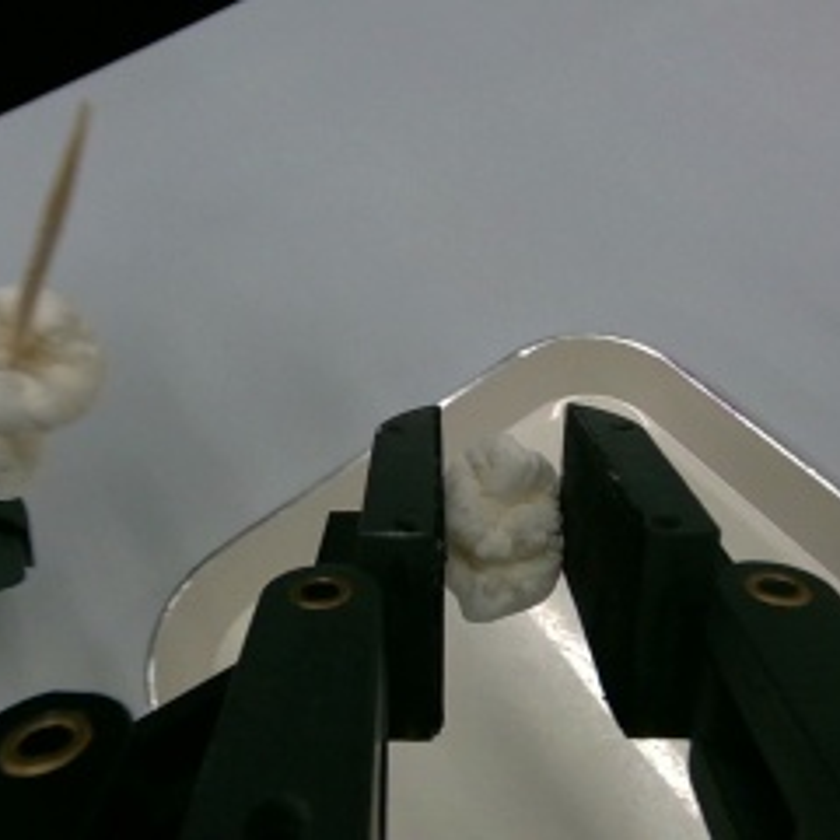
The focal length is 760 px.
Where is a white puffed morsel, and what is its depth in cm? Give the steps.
Position in the image: (505, 540)
Endpoints: (504, 435), (504, 614)
Apparent size = 614 - 435 = 179 px
Actual size ≈ 2.3 cm
Distance = focal length * actual size / apparent size = 760 * 2.3 / 179 = 9.8 cm
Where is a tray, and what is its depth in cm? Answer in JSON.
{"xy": [530, 771], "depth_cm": 15.9}
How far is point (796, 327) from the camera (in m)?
0.22
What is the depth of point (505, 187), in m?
0.28
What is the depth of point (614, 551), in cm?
8.1
